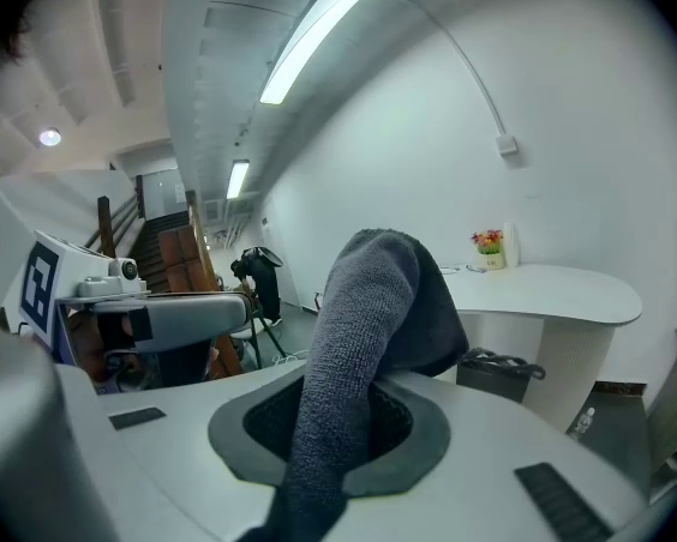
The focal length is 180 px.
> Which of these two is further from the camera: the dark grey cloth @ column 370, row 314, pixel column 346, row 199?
Pixel column 346, row 199
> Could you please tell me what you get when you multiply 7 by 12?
Multiplying 7 by 12 gives 84.
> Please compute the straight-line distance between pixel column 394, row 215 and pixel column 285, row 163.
Approximately 6 ft
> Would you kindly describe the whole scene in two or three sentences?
This is a wide-angle indoor view with a grey, towel-like cloth in the centre, sticking up from a dark-rimmed opening in a pale surface. On the right, a white table with a rounded end holds a small pot of colourful flowers, and a dark bin stands beneath it. On the left are a device bearing a black-and-white square marker and a staircase, with long bright lights overhead.
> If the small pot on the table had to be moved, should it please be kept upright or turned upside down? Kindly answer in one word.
Upright
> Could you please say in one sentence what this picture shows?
A dark grey cloth is draped up out of an opening in a light-coloured surface, in a white-walled room with a curved white table behind it.
